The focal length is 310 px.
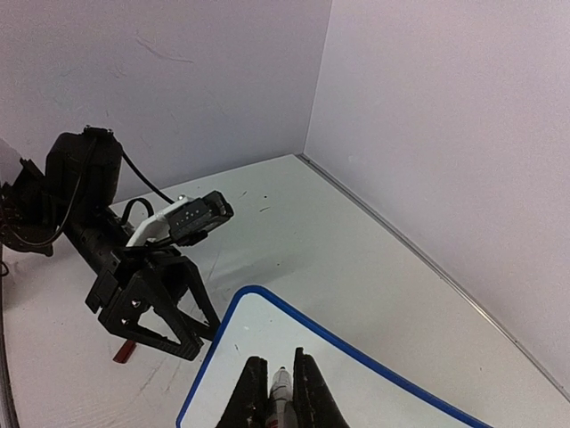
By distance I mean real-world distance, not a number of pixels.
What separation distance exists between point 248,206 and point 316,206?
0.139 metres

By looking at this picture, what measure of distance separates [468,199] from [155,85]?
1.968 feet

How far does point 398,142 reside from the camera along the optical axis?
569 millimetres

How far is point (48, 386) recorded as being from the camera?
27.6 cm

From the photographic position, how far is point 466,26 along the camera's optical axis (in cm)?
37.1

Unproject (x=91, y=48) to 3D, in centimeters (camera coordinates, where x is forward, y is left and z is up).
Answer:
(38.8, 30.7, 27.3)

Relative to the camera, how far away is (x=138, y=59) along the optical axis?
450 mm

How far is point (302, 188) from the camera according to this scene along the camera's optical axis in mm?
673

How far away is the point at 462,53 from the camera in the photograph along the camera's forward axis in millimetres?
397

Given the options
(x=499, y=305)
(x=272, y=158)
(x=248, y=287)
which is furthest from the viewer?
(x=272, y=158)

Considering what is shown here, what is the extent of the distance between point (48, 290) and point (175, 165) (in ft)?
1.185

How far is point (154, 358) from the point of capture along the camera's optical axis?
344 mm

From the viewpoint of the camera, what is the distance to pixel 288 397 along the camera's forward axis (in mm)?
79

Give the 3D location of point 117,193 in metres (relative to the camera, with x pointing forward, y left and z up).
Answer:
(0.576, 0.334, 0.044)

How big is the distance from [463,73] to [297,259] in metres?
0.426

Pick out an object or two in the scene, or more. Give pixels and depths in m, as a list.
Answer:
- white marker (280,393): 0.080 m

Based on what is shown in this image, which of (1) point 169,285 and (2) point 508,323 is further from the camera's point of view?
(2) point 508,323

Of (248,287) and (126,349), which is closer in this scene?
(248,287)
